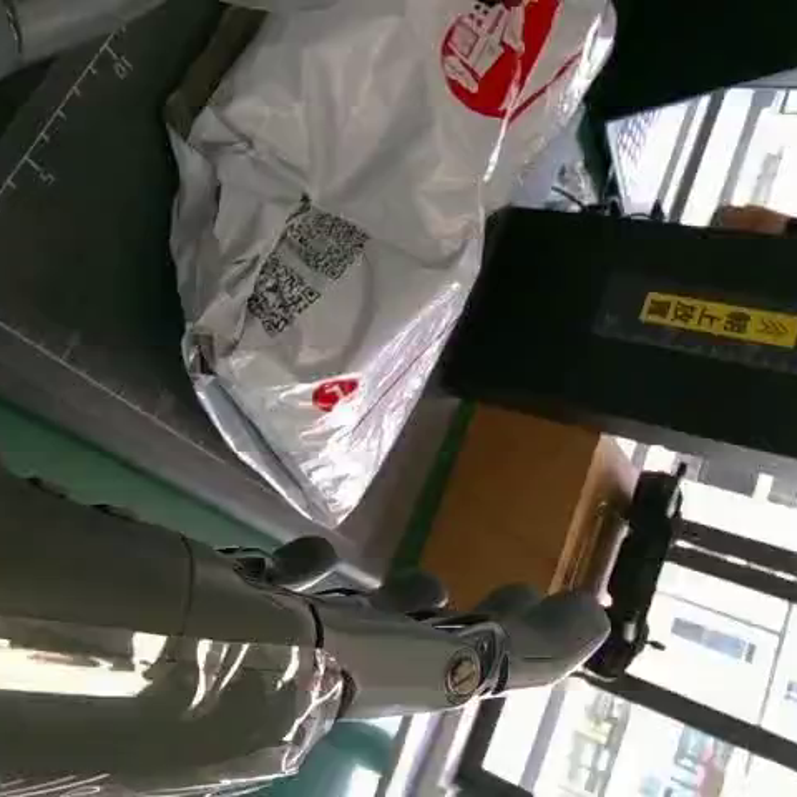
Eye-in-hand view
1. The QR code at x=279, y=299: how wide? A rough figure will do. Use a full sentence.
The width across the QR code at x=279, y=299 works out to 0.02 m.
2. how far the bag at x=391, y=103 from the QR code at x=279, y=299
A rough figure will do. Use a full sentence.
Between the bag at x=391, y=103 and the QR code at x=279, y=299, the distance is 0.09 m.
